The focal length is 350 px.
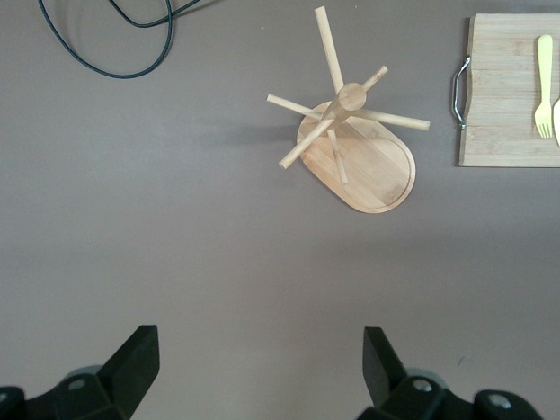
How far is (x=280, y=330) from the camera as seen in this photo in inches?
25.09

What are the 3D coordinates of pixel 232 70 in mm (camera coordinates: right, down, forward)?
(-79, -232, 584)

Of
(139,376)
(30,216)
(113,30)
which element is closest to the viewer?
(139,376)

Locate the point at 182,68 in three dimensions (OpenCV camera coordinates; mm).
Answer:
(-162, -236, 585)

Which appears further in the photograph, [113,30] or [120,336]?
[120,336]

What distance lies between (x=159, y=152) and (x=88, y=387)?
0.543 metres

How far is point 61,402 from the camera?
0.096 meters

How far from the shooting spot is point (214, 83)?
587 millimetres

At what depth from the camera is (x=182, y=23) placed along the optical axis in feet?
1.891

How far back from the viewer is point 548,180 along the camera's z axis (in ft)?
1.945

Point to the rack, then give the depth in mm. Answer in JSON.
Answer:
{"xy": [356, 145], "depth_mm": 584}

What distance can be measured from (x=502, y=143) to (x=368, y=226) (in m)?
0.257

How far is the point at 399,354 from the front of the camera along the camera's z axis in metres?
0.638

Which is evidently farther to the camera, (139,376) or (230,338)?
(230,338)

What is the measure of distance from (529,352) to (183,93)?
2.546 feet

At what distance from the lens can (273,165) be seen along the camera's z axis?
60.1 centimetres

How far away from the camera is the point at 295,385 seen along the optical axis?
0.650 m
